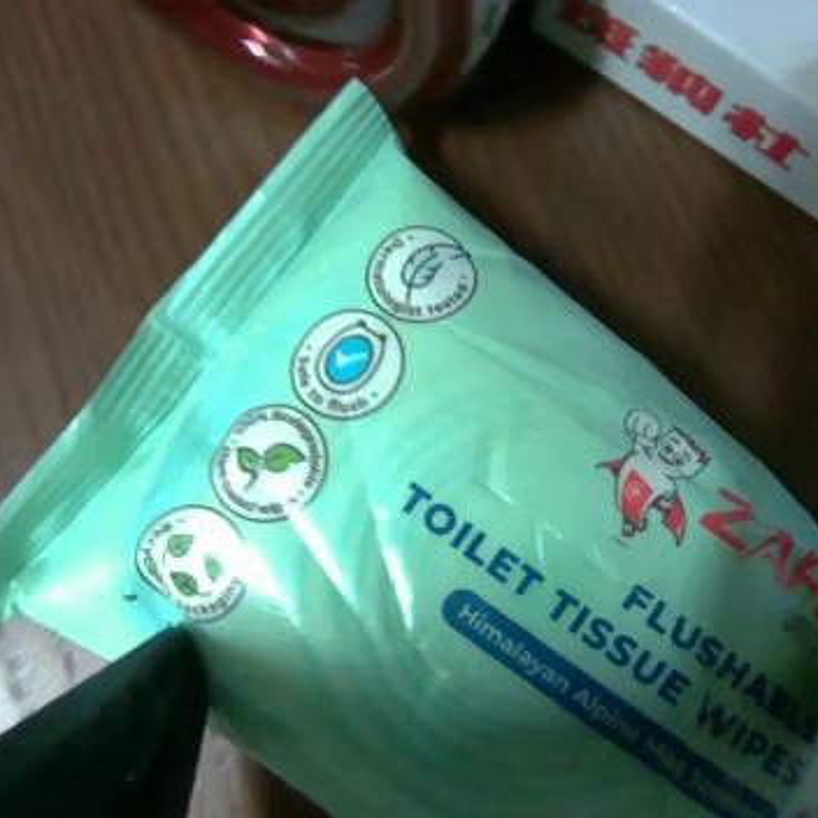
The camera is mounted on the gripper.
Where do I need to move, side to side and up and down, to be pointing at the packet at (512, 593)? Right: 0.1 inches and up: 0.7 inches
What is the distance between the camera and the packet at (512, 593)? 3.4 inches
